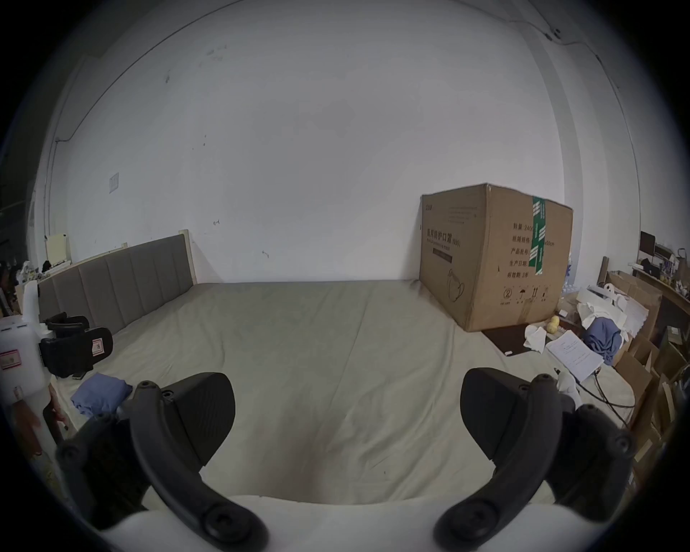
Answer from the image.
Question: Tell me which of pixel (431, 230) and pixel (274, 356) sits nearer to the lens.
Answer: Pixel (274, 356).

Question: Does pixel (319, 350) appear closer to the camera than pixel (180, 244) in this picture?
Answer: Yes.

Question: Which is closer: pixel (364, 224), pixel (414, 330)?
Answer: Pixel (414, 330).

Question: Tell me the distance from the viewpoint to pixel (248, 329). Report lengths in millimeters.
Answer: ~666 millimeters.

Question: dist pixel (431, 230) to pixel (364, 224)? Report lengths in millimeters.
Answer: ~364 millimeters.

